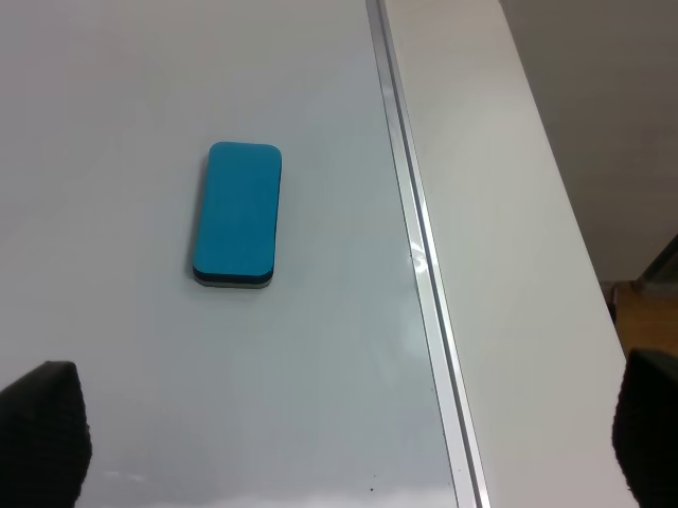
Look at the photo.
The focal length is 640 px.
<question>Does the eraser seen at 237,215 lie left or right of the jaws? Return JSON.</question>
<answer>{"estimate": "left"}</answer>
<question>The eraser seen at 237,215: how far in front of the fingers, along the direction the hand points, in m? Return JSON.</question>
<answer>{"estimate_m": 0.320}</answer>
